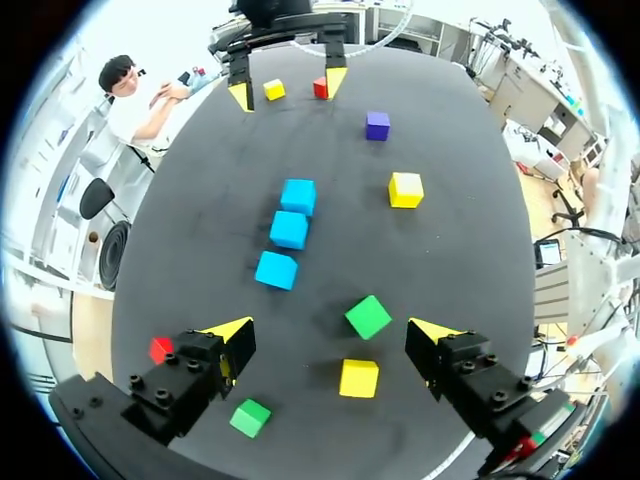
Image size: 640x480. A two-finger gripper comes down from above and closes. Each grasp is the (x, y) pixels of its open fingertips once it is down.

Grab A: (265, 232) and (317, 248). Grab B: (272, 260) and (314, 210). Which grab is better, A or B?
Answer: A

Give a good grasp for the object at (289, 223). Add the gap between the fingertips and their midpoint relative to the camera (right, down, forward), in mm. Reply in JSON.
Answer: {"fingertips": [[267, 229], [318, 236]], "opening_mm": 60, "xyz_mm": [-41, -13, 228]}

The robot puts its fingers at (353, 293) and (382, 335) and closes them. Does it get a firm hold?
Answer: Yes

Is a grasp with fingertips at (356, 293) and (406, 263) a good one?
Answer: No

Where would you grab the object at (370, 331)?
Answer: [[344, 332], [387, 300]]

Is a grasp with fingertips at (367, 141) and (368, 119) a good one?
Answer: Yes

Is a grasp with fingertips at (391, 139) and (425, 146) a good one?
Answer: No

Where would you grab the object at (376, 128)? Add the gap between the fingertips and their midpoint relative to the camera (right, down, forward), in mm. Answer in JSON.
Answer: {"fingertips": [[358, 128], [393, 132]], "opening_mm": 52, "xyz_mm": [68, -165, 269]}

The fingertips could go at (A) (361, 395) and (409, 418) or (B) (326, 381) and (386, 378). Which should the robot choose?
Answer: B

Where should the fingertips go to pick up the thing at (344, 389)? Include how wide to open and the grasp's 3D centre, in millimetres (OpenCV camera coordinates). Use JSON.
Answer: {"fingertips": [[330, 372], [383, 376]], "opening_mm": 53, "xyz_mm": [27, 128, 178]}

